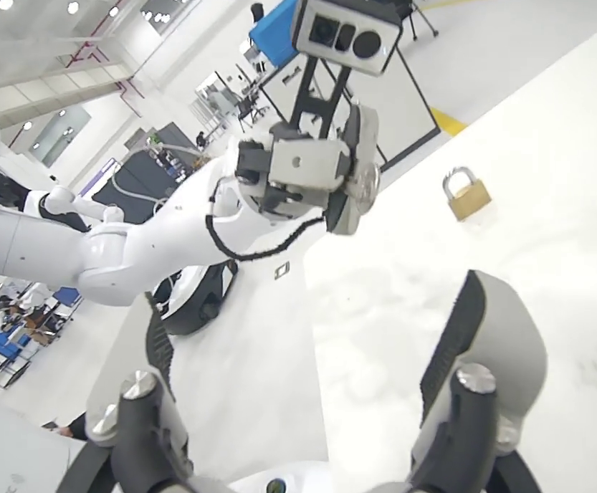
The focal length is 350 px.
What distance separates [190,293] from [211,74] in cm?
492.9

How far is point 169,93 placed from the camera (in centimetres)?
600.8

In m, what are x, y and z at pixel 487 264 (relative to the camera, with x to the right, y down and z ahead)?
(0.199, 0.019, 0.359)

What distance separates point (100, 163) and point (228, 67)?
9.018 ft

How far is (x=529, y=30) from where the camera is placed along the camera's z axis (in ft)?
7.964

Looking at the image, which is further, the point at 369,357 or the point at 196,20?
the point at 196,20

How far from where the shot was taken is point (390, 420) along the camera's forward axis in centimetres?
30.6

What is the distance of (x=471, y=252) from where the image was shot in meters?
0.388

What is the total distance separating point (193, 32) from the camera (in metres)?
5.702

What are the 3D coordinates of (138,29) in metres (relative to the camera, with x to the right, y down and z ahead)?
(-2.562, -3.537, 5.689)

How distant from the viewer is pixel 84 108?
225.13 inches

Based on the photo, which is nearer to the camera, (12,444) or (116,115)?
(12,444)

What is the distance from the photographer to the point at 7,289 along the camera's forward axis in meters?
4.242

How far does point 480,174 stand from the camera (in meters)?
0.472

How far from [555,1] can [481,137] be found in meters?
2.942

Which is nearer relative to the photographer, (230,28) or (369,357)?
(369,357)

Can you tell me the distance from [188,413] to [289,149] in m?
2.048
